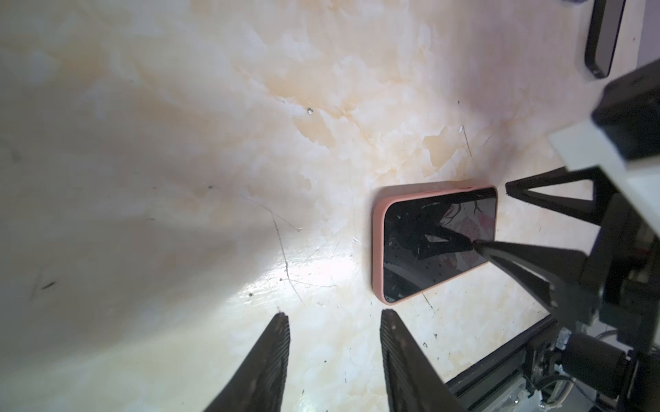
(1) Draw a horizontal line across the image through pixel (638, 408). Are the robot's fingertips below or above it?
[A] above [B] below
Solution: [A]
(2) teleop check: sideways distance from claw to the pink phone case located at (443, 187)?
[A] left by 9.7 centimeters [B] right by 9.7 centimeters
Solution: [B]
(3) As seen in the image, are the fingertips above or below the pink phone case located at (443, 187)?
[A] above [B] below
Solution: [B]
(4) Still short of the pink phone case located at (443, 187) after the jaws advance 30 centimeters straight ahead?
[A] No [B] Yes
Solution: [A]
